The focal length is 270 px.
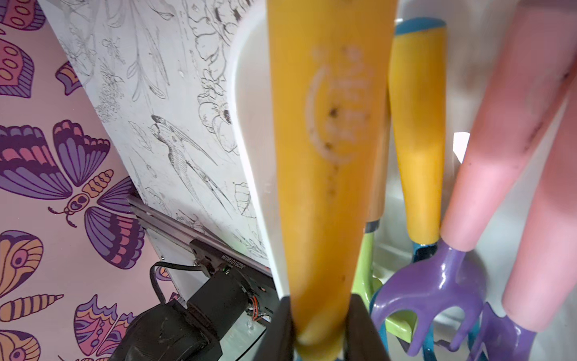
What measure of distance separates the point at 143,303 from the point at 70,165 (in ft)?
1.062

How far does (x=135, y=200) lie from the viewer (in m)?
0.570

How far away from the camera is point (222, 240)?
396 mm

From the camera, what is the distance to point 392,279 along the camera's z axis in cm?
15.1

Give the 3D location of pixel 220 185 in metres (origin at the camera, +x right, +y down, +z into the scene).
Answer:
(-0.074, 0.003, 0.316)

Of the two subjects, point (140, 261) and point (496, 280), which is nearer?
point (496, 280)

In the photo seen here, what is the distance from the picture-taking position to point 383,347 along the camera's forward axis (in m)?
0.071

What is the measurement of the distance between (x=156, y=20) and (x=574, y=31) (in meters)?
0.278

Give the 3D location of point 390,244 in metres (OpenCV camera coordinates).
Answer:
(0.074, 0.042, 0.190)

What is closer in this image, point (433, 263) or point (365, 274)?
point (433, 263)

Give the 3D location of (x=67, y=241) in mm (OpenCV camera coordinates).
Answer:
(-380, 96, 530)

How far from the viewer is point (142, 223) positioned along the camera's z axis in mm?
609

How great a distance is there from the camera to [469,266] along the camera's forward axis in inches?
5.57

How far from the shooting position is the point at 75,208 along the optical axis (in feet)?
1.730

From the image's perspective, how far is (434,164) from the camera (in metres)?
0.113

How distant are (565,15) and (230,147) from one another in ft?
0.792

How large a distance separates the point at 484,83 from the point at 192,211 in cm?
38.3

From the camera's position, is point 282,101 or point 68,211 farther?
point 68,211

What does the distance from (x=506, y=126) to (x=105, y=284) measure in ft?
2.287

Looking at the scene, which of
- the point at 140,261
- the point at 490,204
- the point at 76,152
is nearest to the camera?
the point at 490,204

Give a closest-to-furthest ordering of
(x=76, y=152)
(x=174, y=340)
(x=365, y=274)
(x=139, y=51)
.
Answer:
(x=365, y=274) < (x=139, y=51) < (x=174, y=340) < (x=76, y=152)

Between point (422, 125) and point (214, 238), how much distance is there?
357 millimetres

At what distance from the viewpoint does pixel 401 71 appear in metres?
0.098
